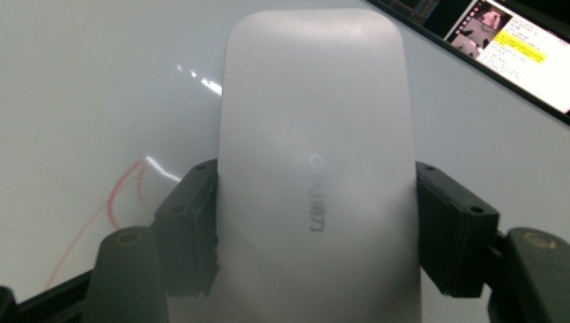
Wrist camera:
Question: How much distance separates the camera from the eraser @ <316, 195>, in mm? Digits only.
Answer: 85

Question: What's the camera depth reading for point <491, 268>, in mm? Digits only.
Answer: 68

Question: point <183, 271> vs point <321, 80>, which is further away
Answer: point <321, 80>

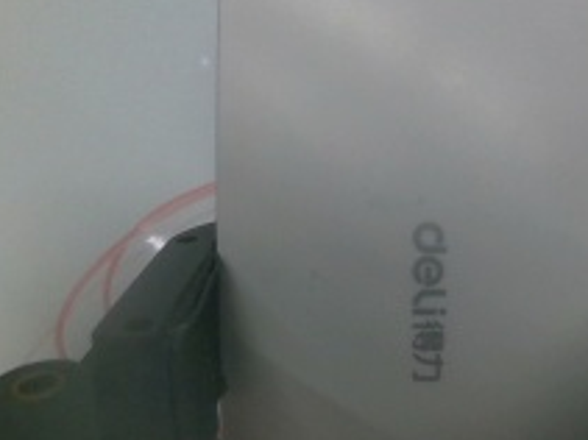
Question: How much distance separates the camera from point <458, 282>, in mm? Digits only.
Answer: 80

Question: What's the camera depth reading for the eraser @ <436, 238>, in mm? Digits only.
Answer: 80

